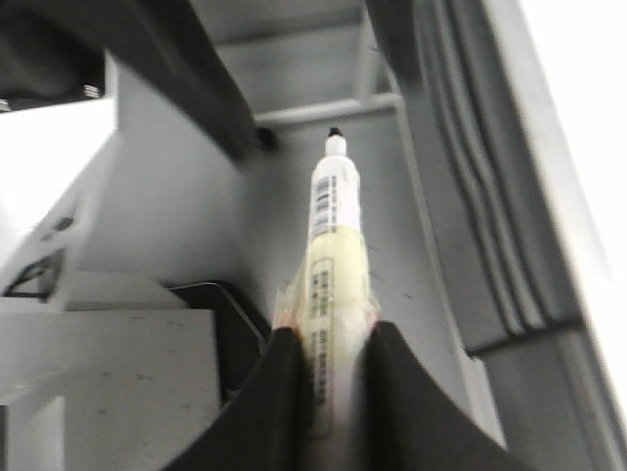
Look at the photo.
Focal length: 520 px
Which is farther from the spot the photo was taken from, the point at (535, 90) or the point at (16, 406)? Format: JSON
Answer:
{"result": "point at (16, 406)"}
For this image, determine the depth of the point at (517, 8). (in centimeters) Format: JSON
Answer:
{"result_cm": 29.6}
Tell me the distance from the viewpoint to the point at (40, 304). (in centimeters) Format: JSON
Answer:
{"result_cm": 52.8}
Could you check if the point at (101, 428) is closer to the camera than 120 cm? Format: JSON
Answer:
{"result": true}
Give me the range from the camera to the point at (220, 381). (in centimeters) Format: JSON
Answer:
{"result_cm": 87.8}
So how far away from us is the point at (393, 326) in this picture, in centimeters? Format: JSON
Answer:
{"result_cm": 11.2}
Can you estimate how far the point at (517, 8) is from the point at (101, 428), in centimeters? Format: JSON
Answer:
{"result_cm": 55.4}
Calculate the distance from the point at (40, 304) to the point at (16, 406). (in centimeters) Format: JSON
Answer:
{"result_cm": 14.6}
